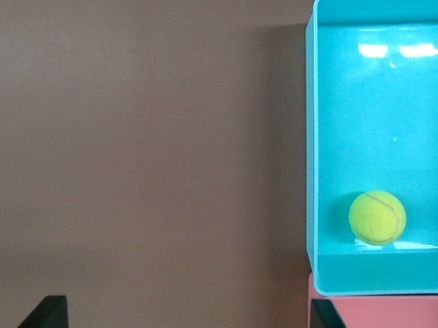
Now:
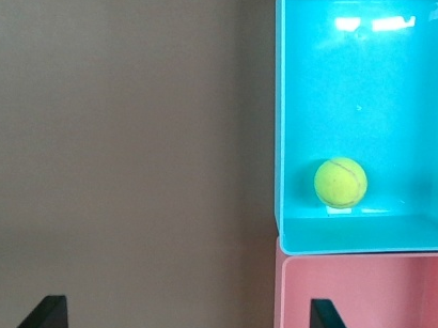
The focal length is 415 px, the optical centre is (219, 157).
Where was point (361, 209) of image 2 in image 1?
[400, 246]
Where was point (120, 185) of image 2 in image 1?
[146, 217]
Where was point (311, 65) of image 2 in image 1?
[343, 94]
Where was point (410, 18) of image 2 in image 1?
out of view
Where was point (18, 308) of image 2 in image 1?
out of view
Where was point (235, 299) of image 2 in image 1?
out of view
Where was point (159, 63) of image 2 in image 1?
[187, 94]
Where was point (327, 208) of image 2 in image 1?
[363, 244]
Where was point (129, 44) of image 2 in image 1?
[158, 75]
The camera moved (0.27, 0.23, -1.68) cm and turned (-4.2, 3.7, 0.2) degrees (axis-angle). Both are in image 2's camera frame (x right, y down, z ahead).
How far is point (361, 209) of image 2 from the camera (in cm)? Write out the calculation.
Match in image 1: (400, 246)
Lens distortion: small
With the camera's turn undone = (400, 246) rotated by (4.2, -3.7, -0.2) degrees = (367, 212)
Disparity in x = 367 - 361 = 6 px, too small to triangulate
Depth by eye ≈ 57.8 cm
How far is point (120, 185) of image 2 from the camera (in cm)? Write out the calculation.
Match in image 1: (146, 217)
Lens distortion: small
With the camera's turn undone = (146, 217) rotated by (4.2, -3.7, -0.2) degrees = (119, 187)
Disparity in y = 187 - 185 = 2 px, too small to triangulate
Depth by eye ≈ 56.2 cm
